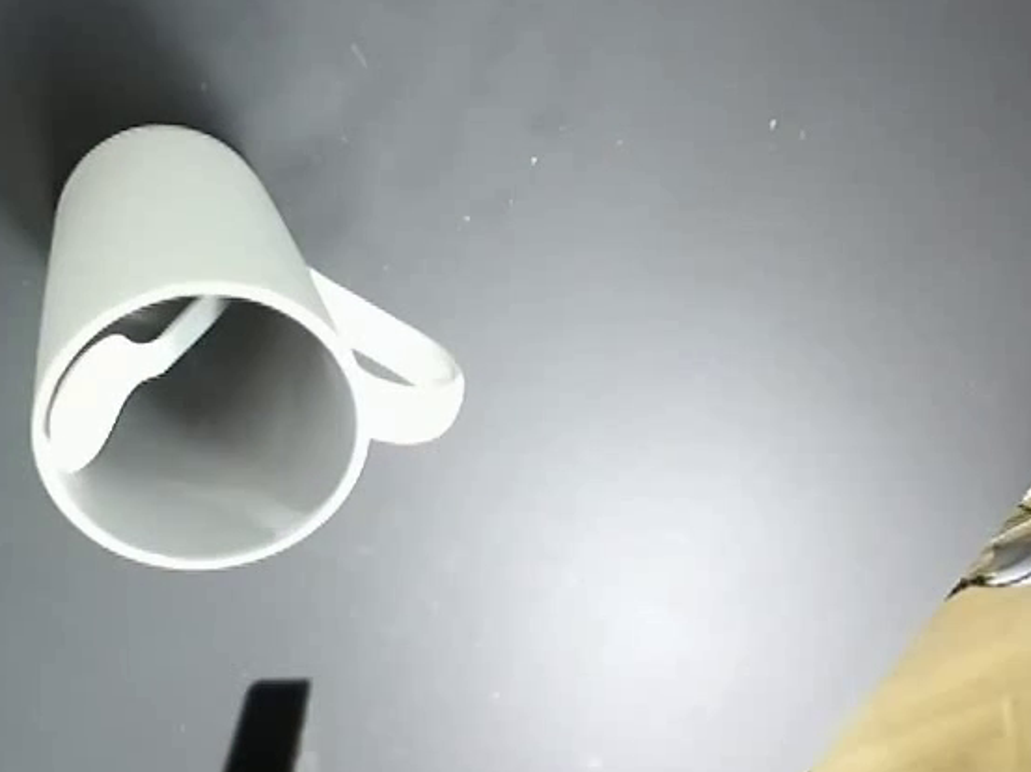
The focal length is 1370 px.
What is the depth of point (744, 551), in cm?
58.6
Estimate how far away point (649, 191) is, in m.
0.472
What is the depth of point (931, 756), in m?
2.066
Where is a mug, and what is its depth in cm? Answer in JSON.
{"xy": [213, 416], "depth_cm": 42.5}
